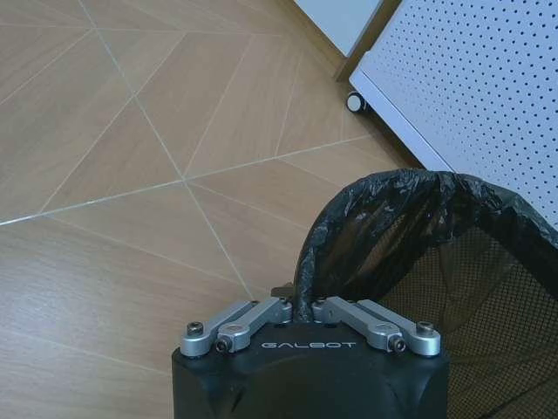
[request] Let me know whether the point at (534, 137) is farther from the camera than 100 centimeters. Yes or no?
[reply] No.
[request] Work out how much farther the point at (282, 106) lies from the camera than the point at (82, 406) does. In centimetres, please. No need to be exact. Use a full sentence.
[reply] Subtracting the depth of the point at (82, 406) from that of the point at (282, 106) gives 44 centimeters.
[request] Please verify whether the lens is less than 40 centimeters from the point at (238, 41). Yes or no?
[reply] No.
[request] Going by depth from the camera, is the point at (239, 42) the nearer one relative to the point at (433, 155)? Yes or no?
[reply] No.
